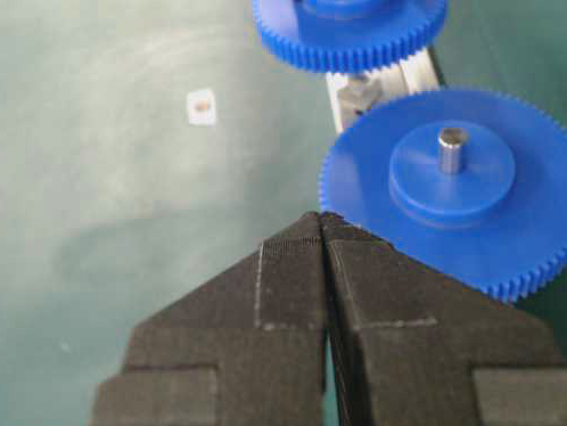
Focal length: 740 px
pixel (279, 171) minus pixel (421, 223) depth: 9.3 centimeters
pixel (199, 172) minus pixel (29, 394) depth: 6.8 centimeters
pixel (421, 223) to pixel (113, 260) straight line: 17.2 centimeters
pixel (43, 227) camera depth: 42.5 centimeters
distance camera to pixel (113, 260): 40.1 centimeters
pixel (199, 172) → pixel (428, 84) length: 14.1 centimeters
